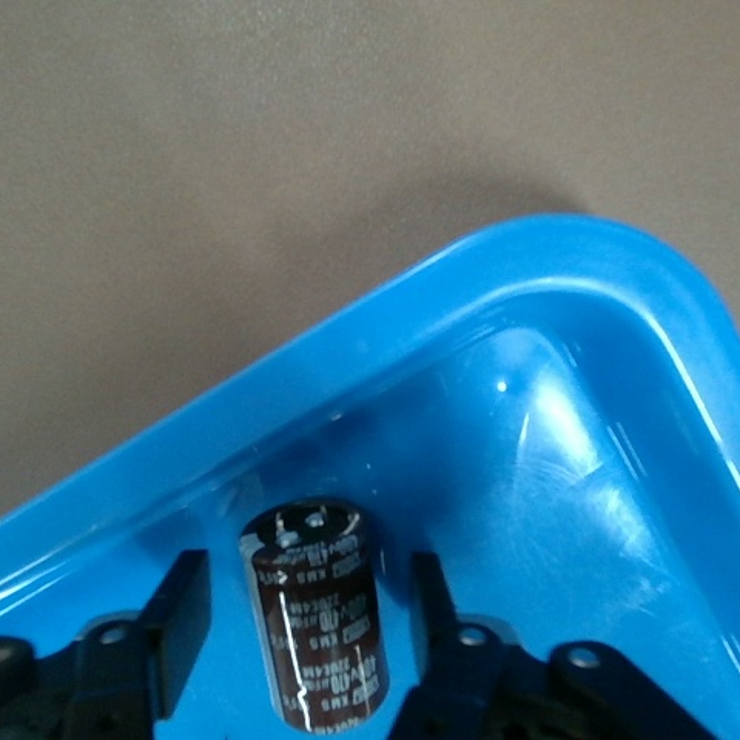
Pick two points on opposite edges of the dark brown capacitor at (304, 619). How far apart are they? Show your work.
True size ≈ 2.7 cm
Edge pixels: (259, 629), (377, 604)
Size in pixels = √((377 − 259)² + (629 − 604)²) = 121 px
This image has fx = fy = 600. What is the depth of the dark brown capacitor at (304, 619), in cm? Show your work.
Depth = focal length × true size / size in pixels = 600 × 2.7 / 121 = 13.4 cm
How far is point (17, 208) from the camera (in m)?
0.141
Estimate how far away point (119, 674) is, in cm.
10.4
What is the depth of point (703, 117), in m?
0.124
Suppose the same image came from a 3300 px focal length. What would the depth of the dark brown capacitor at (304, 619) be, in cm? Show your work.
Depth = focal length × true size / size in pixels = 3300 × 2.7 / 121 = 73.6 cm
